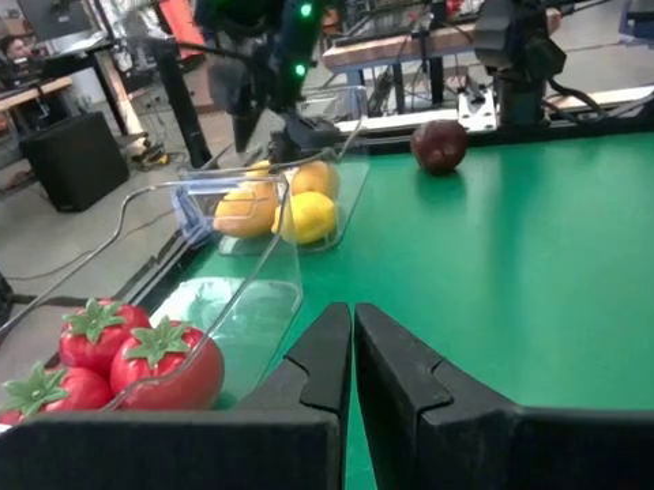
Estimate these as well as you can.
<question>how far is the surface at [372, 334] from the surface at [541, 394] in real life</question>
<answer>~24 centimetres</answer>
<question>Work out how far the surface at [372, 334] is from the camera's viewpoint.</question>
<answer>I'd estimate 9 centimetres.</answer>
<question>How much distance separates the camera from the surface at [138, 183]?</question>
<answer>I'd estimate 347 centimetres.</answer>
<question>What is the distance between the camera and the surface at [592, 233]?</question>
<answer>40 centimetres from the camera.</answer>
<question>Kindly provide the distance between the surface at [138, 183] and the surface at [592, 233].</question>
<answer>About 357 centimetres.</answer>
